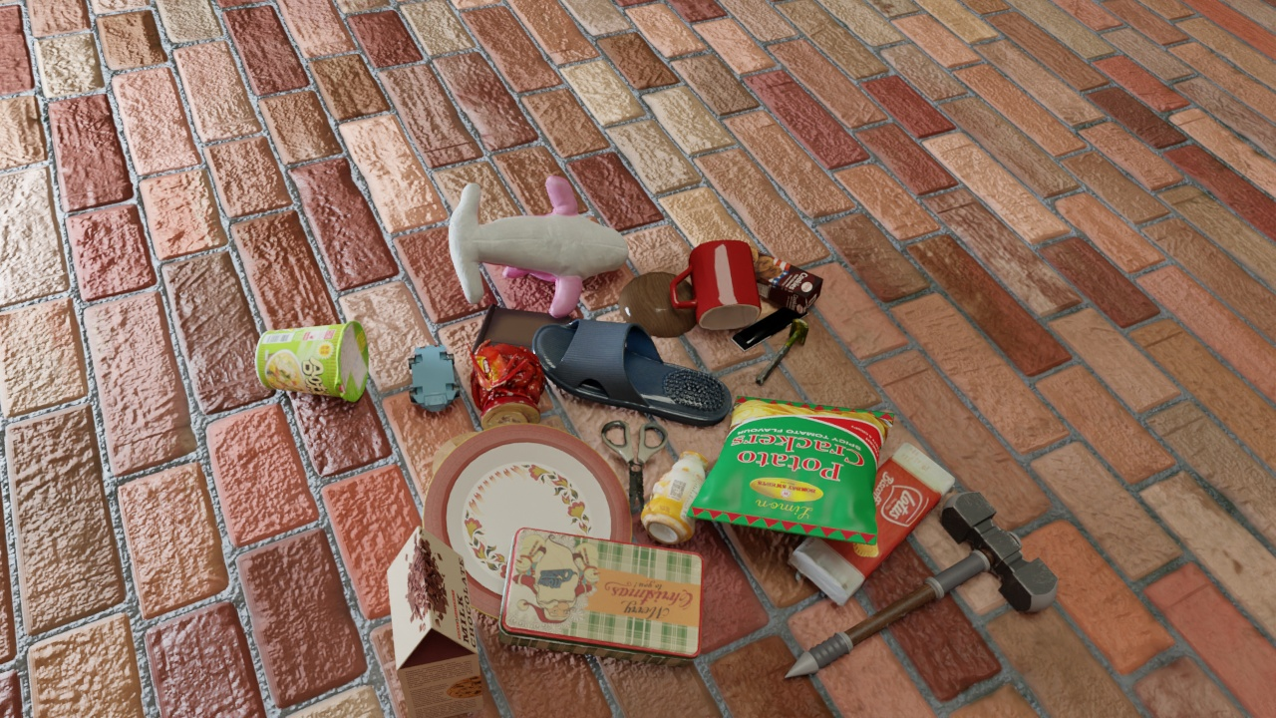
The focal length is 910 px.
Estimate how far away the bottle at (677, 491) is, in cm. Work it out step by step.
Opposite edges: (685, 451), (666, 544)
Physical span ~ 10.7 cm
Apparent span = sqrt((685 - 666)**2 + (544 - 451)**2) = 95 px
Distance = focal length * physical span / apparent span = 910 * 10.7 / 95 = 102.5 cm
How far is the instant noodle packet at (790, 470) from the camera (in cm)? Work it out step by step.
Opposite edges: (689, 508), (877, 534)
Physical span ~ 21.6 cm
Apparent span = sqrt((877 - 689)**2 + (534 - 508)**2) = 190 px
Distance = focal length * physical span / apparent span = 910 * 21.6 / 190 = 103.5 cm
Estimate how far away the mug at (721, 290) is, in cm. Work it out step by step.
Opposite edges: (669, 285), (756, 285)
Physical span ~ 11.6 cm
Apparent span = 756 - 669 = 87 px
Distance = focal length * physical span / apparent span = 910 * 11.6 / 87 = 121.3 cm
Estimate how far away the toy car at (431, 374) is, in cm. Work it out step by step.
Opposite edges: (434, 345), (434, 412)
Physical span ~ 8.2 cm
Apparent span = 412 - 345 = 67 px
Distance = focal length * physical span / apparent span = 910 * 8.2 / 67 = 111.4 cm
